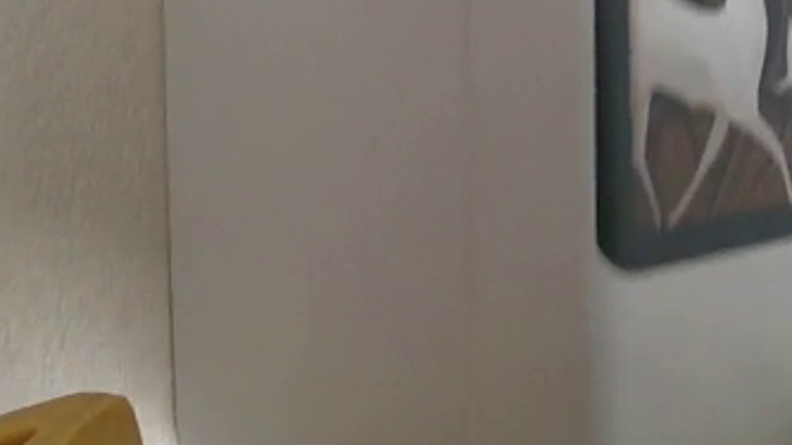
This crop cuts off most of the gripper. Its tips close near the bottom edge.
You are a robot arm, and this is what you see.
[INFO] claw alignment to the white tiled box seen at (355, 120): left by 14 mm; up by 30 mm
